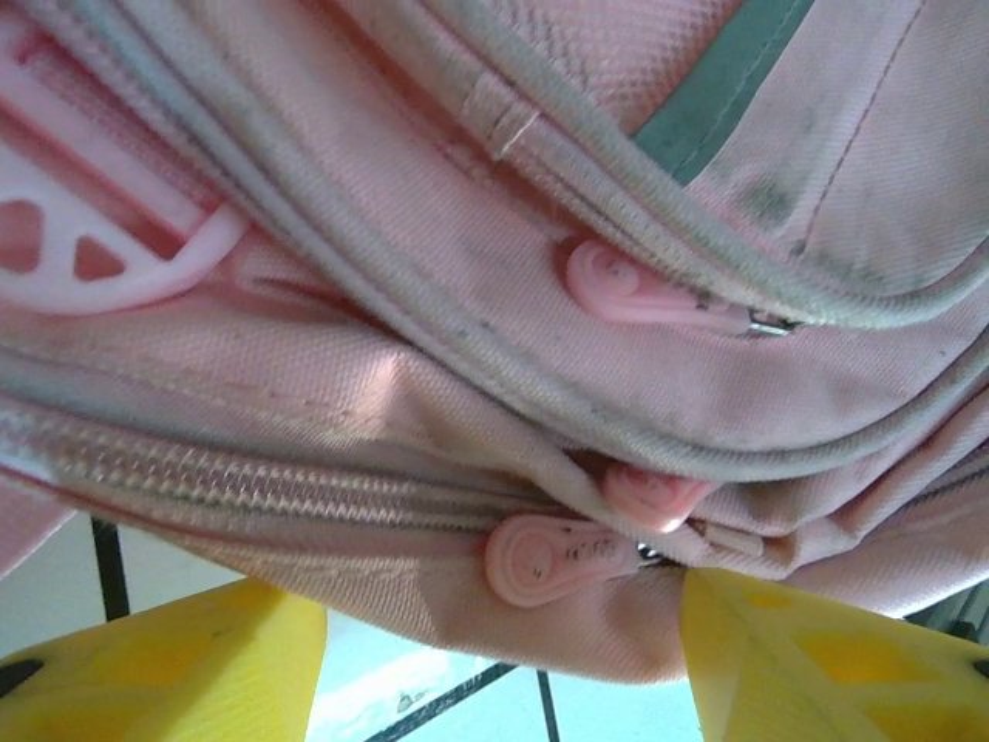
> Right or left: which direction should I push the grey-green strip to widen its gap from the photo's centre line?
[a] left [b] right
[b] right
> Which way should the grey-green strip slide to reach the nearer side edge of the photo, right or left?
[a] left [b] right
[b] right
